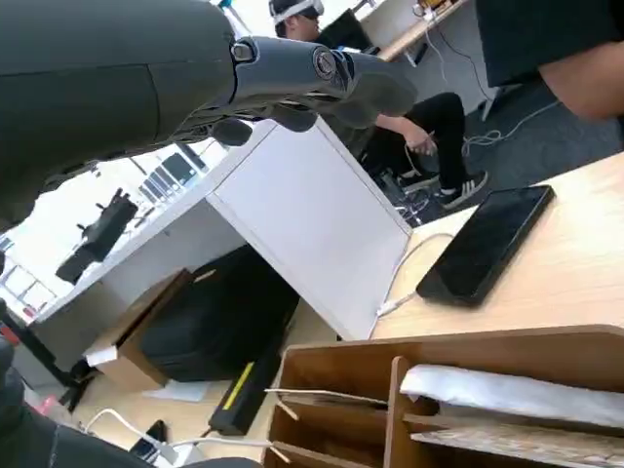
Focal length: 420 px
[request] The spot at x=213, y=334: less than 100 cm from camera?
[reply] yes
[request] The spot at x=308, y=444: less than 60 cm from camera?
[reply] yes
[request] The spot at x=395, y=417: less than 30 cm from camera?
[reply] yes
[request] The spot at x=473, y=423: less than 10 cm from camera?
[reply] no
[request] The spot at x=494, y=404: less than 7.5 cm from camera?
[reply] no
[request] The spot at x=430, y=418: less than 7 cm from camera?
[reply] no
[request] Please report the distance between the lens and the spot at x=461, y=187. Round it.
[reply] 176 cm
[request] Between the spot at x=461, y=187 and the spot at x=308, y=444, how far is it? Round it.
[reply] 166 cm
